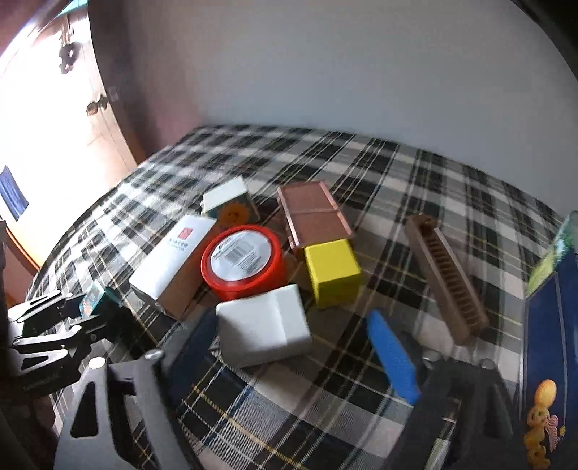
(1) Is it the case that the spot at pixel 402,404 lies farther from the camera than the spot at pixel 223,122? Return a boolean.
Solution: False
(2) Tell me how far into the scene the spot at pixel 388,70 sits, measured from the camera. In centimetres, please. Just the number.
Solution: 20.0
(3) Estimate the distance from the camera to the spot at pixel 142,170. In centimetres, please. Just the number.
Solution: 34.9
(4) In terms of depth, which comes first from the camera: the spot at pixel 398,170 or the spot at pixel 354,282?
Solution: spot at pixel 354,282
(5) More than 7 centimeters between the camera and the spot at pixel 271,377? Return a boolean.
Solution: True
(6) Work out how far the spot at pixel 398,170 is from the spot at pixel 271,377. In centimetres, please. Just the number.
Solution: 23.7
